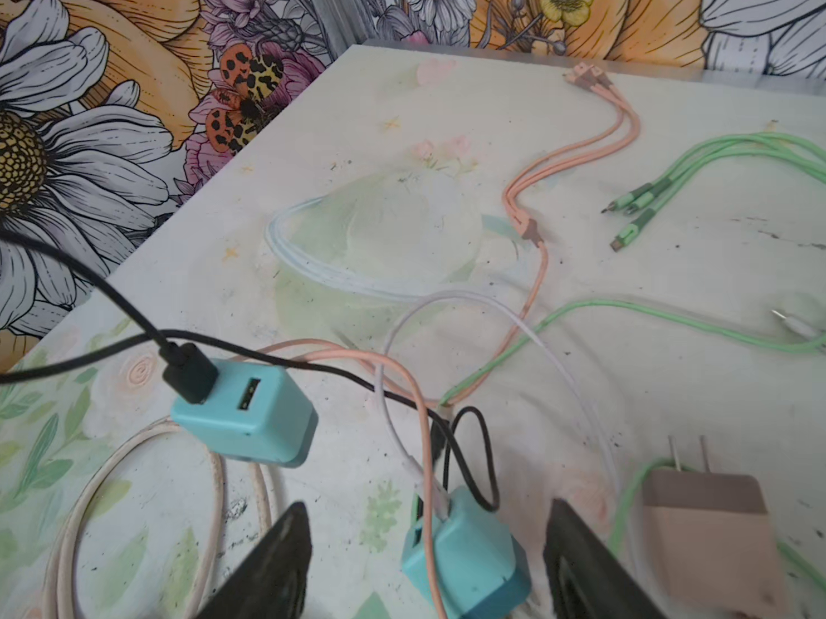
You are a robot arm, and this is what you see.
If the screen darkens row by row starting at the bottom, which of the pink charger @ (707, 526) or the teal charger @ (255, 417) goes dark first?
The pink charger.
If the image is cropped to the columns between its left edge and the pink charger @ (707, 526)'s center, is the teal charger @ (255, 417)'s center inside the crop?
Yes.
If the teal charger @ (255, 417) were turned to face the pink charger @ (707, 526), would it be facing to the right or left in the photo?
Right.
